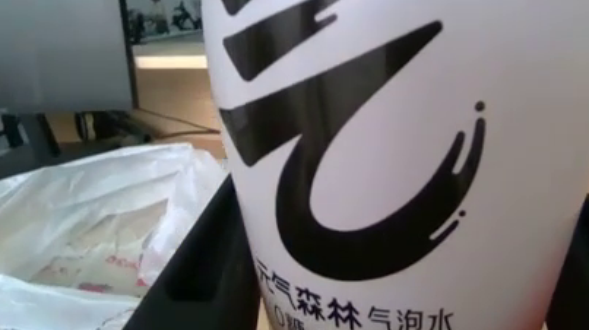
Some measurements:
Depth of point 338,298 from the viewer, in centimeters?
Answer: 7.7
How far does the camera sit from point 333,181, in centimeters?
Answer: 6.8
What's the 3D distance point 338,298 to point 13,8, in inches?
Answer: 37.0
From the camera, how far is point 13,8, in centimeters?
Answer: 85.0
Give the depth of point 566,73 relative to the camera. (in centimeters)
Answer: 5.9
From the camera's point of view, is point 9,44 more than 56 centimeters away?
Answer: yes
